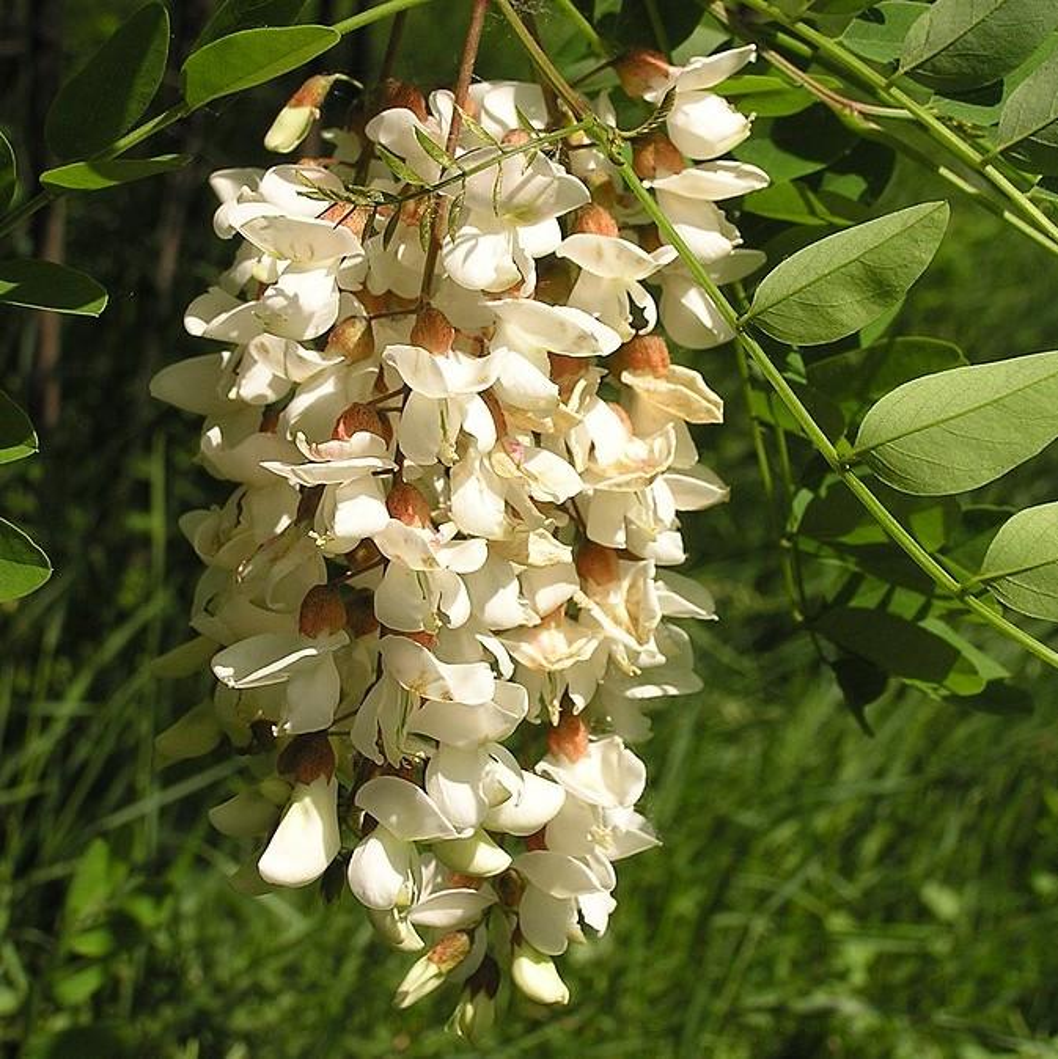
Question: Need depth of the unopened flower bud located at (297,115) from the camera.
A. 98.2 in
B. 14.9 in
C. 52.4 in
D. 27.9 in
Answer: B

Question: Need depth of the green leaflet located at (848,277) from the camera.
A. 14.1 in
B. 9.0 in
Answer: A

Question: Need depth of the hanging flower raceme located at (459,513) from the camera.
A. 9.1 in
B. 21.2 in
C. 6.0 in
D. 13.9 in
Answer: D

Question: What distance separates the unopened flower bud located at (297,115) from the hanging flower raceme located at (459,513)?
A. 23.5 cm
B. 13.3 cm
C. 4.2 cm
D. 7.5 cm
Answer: D

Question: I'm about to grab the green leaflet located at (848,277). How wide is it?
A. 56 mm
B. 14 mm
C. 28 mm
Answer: B

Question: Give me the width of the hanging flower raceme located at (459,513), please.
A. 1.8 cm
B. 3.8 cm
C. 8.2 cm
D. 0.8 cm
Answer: C

